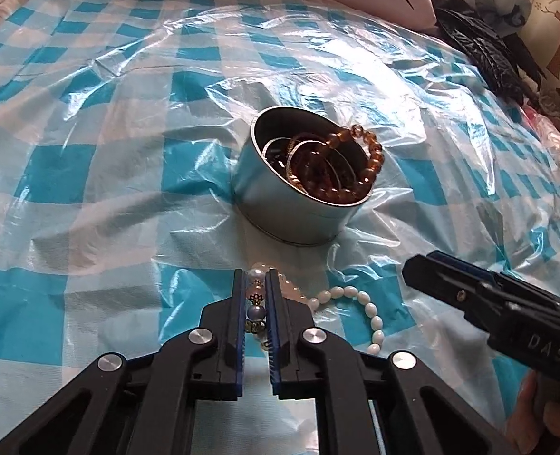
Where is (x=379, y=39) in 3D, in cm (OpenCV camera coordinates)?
(25.7, -45.2, 58.2)

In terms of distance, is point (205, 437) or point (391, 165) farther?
point (391, 165)

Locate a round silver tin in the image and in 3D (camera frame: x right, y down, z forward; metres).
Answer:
(291, 208), at (0.007, -0.011, 0.178)

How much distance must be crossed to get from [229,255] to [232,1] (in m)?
0.638

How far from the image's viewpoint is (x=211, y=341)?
78 mm

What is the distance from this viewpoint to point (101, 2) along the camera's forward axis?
0.360 m

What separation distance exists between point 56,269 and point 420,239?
0.877 ft

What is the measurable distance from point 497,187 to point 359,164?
0.239 m

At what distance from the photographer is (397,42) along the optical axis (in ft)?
1.992

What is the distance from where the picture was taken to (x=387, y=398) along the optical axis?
67 mm

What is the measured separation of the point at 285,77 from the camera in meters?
0.313

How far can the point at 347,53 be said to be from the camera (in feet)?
1.449

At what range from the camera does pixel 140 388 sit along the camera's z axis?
2.50 inches

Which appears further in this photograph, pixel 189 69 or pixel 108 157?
pixel 189 69

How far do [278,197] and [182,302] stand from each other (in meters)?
0.082

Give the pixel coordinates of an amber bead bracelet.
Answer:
(357,161)

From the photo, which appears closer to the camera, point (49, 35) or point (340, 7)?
point (49, 35)

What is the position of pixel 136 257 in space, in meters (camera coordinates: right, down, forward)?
(-0.078, 0.018, 0.147)

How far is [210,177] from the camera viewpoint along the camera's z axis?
19.8 centimetres
